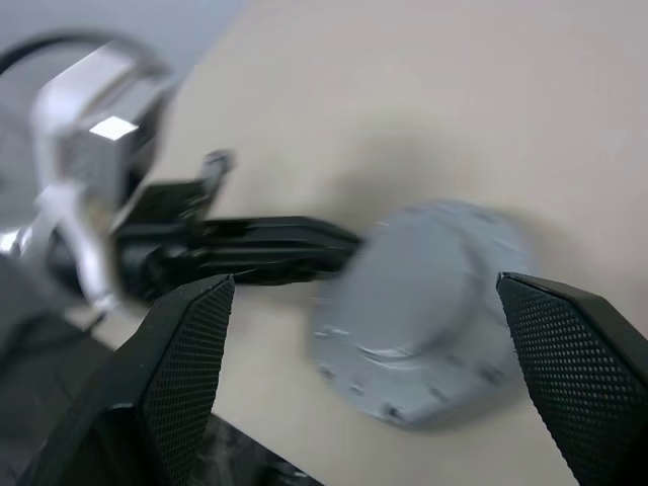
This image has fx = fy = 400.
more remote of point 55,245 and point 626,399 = point 55,245
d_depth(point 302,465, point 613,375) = 11.2 cm
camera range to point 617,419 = 6.1 cm
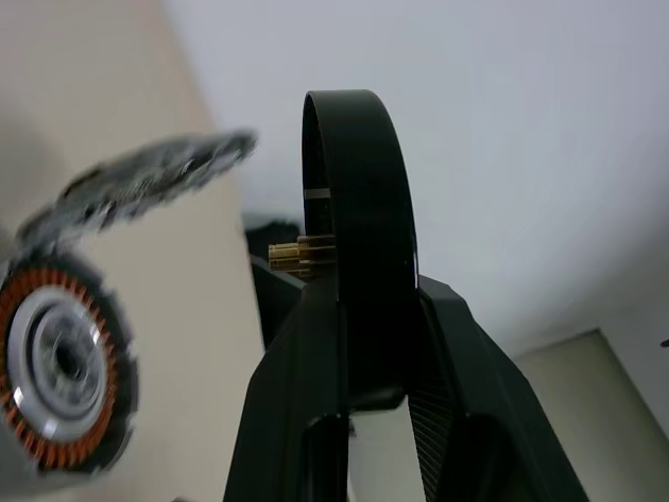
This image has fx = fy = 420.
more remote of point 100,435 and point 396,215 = point 100,435
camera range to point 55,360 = 15.7 cm
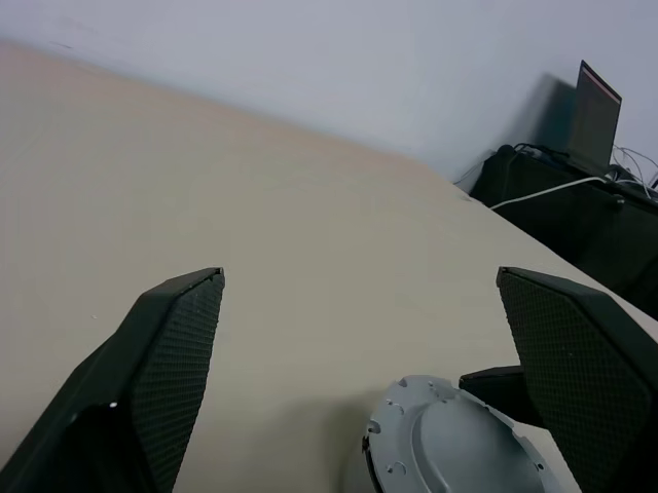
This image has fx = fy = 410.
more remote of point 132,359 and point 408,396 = point 408,396
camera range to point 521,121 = 105.3 cm
